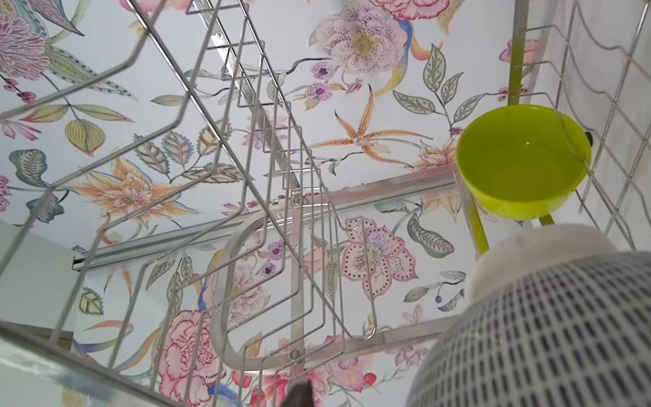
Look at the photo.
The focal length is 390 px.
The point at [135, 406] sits 16.9cm from the camera.
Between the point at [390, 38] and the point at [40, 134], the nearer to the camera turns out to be the point at [390, 38].
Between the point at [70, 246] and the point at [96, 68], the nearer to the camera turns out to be the point at [96, 68].
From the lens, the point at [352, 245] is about 79.9cm away.
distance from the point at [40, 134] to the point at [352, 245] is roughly 52.1cm
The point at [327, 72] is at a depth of 54.3cm.
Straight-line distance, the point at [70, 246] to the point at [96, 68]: 52.4cm.
